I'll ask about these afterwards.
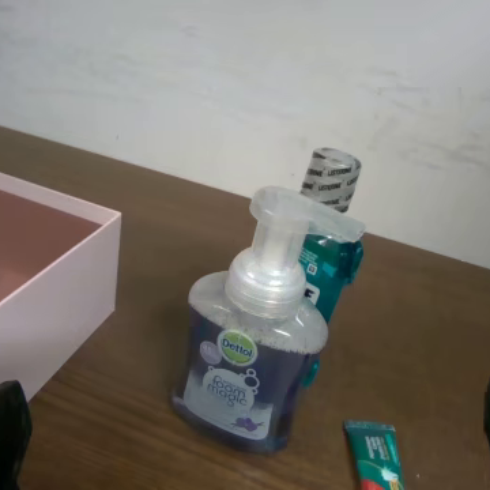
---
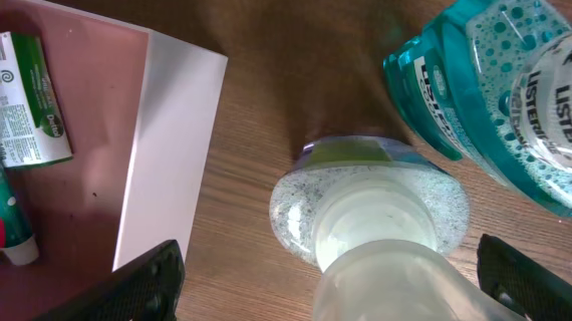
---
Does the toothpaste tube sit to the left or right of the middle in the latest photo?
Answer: Left
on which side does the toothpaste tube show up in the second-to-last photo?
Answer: Right
